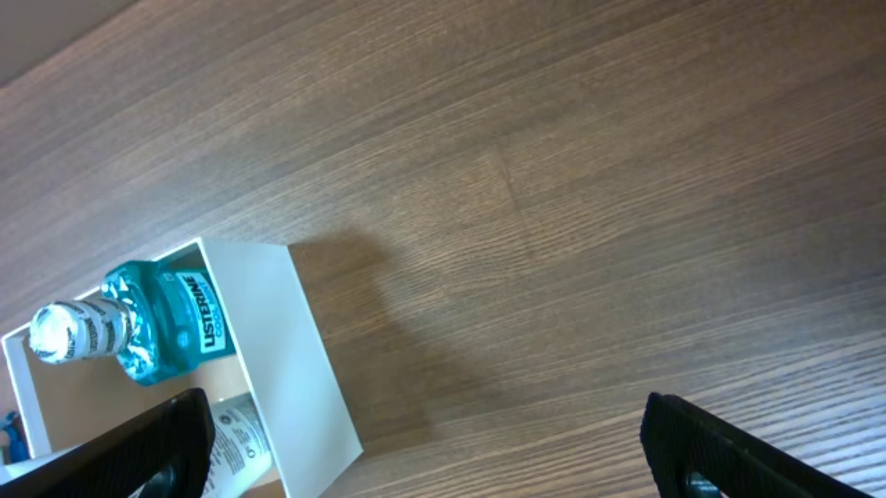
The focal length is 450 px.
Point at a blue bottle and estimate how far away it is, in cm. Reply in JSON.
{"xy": [155, 324], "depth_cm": 26.0}
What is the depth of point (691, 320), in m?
0.314
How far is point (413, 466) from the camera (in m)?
0.353
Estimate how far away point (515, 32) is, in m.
0.353
